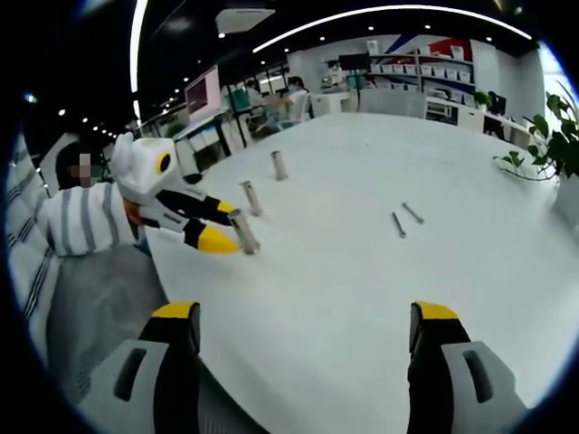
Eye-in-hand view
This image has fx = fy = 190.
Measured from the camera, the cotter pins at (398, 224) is 9.4 inches away.
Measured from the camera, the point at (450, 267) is 6.6 inches away.
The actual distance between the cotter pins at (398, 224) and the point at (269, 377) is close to 9.4 inches.
